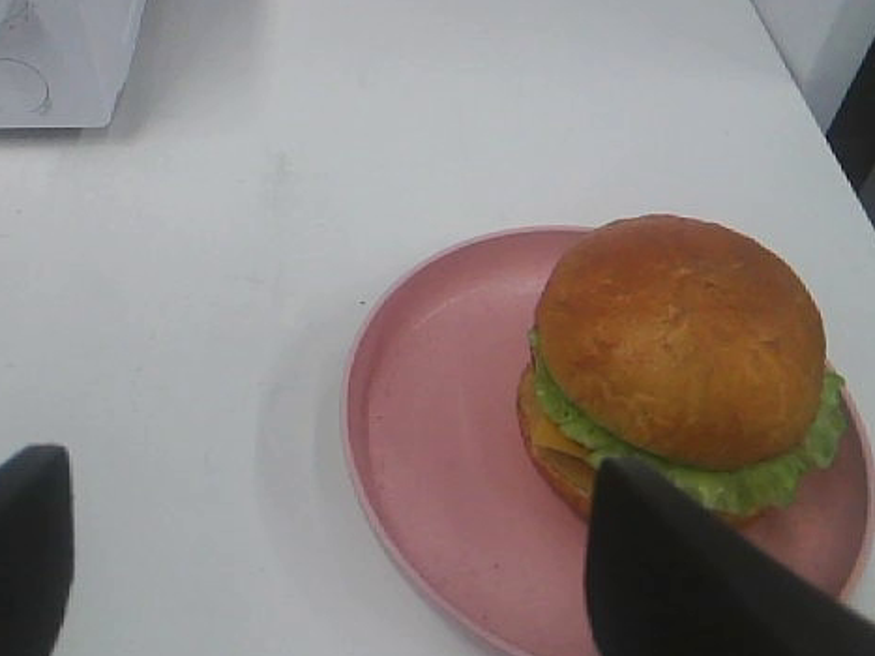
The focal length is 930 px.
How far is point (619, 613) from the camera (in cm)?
11.1
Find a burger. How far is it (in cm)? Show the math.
Location: (679, 343)
Edges: (531, 359), (839, 378)
Size in pixels = sqrt((839 - 531)^2 + (378 - 359)^2) = 309 px
True size: about 11.3 cm
Depth = focal length * true size / size in pixels = 930 * 11.3 / 309 = 34.0 cm
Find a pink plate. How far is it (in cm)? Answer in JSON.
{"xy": [458, 503], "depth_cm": 37.6}
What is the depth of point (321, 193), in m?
0.503
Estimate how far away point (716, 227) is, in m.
0.353
